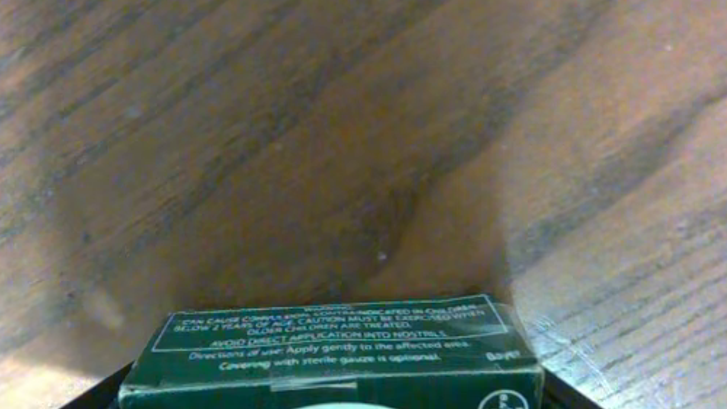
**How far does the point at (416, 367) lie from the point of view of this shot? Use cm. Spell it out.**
seven centimetres

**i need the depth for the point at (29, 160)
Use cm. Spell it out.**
eight centimetres

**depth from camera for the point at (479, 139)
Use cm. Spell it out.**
nine centimetres

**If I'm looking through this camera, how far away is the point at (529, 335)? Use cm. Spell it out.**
ten centimetres

